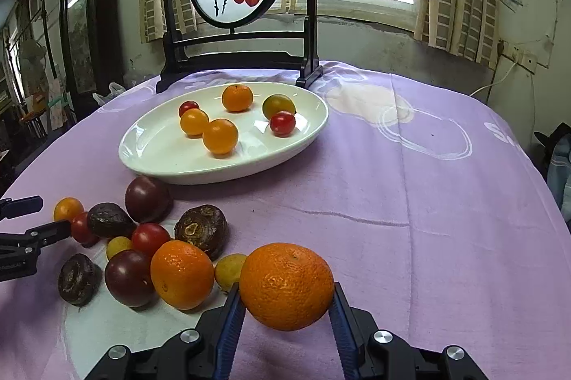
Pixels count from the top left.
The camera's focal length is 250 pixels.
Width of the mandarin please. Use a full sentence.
Edge to edge, the mandarin spans 0.043 m.
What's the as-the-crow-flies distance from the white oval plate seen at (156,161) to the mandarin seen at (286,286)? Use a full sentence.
The real-world distance between the white oval plate and the mandarin is approximately 0.237 m.
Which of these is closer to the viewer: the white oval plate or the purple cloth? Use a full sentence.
Of the white oval plate and the purple cloth, the camera is closer to the purple cloth.
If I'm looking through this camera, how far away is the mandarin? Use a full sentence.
The photo places the mandarin at a depth of 0.102 m.
